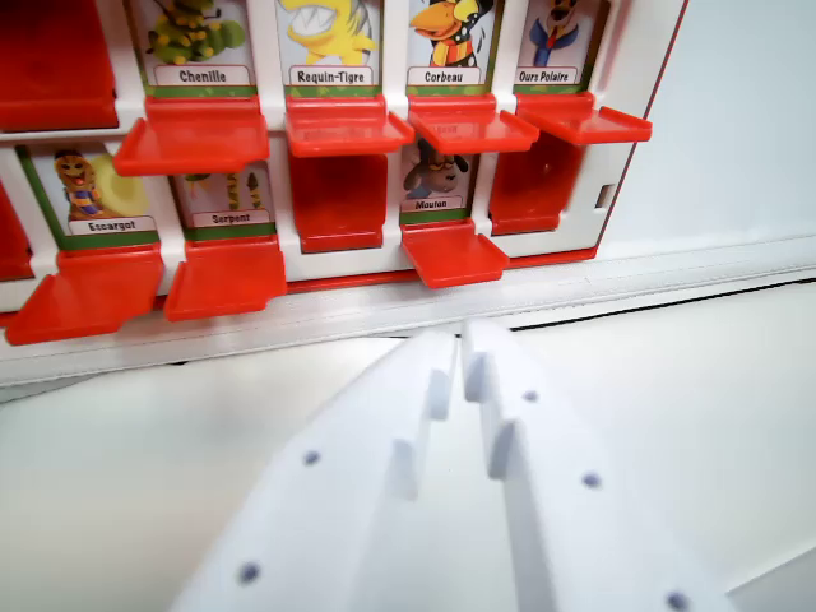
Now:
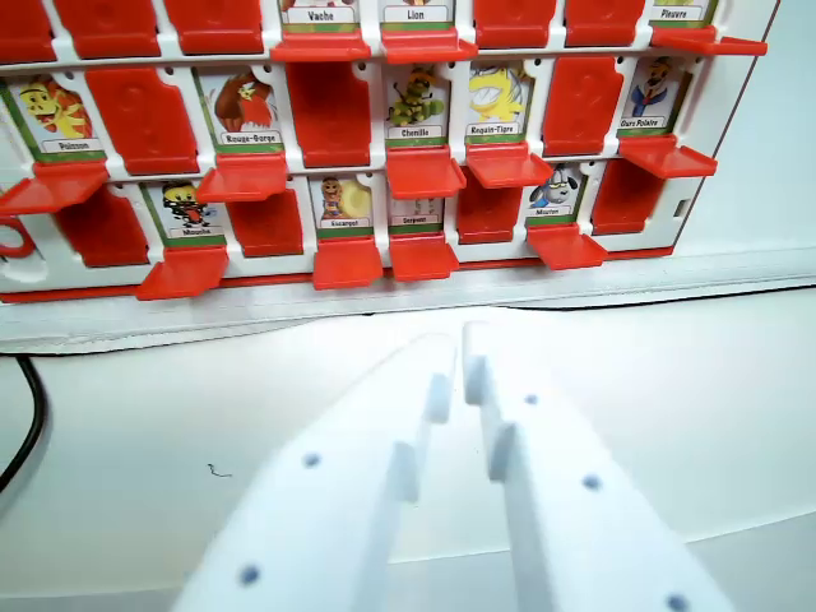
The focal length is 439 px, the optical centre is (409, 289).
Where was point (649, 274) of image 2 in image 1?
[569, 284]
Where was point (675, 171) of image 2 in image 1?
[596, 134]
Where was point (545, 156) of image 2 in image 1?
[411, 118]
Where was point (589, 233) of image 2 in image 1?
[488, 233]
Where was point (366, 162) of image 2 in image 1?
[111, 122]
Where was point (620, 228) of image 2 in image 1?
[527, 226]
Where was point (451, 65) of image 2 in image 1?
out of view
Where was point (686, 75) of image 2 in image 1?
[602, 6]
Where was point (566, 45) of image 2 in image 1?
out of view
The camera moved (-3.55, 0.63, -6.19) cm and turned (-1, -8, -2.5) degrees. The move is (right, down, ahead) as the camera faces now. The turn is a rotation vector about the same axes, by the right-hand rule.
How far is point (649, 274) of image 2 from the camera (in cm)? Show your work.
Same point in image 1: (569, 284)
Lens distortion: small
Corrected for the turn = (569, 284) rotated by (1, 8, 2.5) degrees = (643, 285)
Shift in y = 285 - 274 = 11 px
Pixels from centre = 285 - 289 = -4 px
Depth = (focal length * move down - pixels from centre * move ahead) / shift = (439 * 0.63 - (-4) * (-6.19)) / 11 = (276.57 - 24.76) / 11 = 251.81 / 11 = 22.9 cm
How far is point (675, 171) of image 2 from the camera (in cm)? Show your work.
Same point in image 1: (596, 134)
Lens distortion: small
Corrected for the turn = (596, 134) rotated by (1, 8, 2.5) degrees = (683, 124)
Shift in y = 124 - 171 = -47 px
Pixels from centre = 124 - 289 = -165 px
Depth = (focal length * move down - pixels from centre * move ahead) / shift = (439 * 0.63 - (-165) * (-6.19)) / (-47) = (276.57 - 1021.35) / (-47) = -744.78 / (-47) = 15.8 cm
